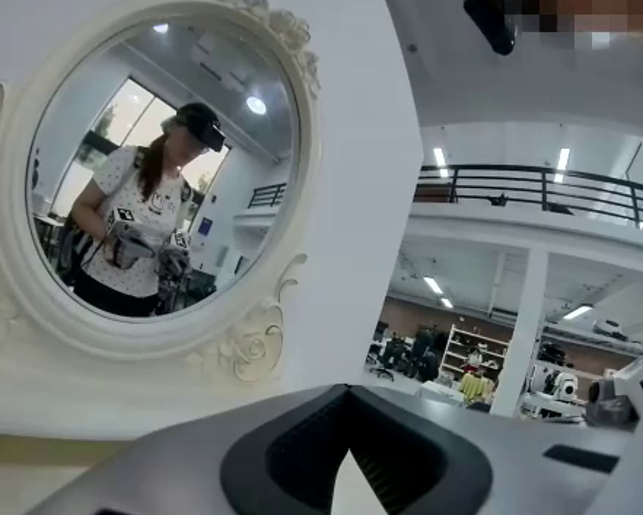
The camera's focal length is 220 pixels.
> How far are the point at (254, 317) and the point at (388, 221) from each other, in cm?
About 65.1 centimetres apart.
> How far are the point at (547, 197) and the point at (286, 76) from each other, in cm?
About 368.6 centimetres apart.
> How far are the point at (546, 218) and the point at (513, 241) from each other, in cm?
About 49.9 centimetres apart.
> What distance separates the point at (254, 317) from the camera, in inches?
Depth: 16.7 inches.
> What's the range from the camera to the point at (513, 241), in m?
I'd say 2.023 metres.
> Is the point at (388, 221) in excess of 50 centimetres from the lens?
yes
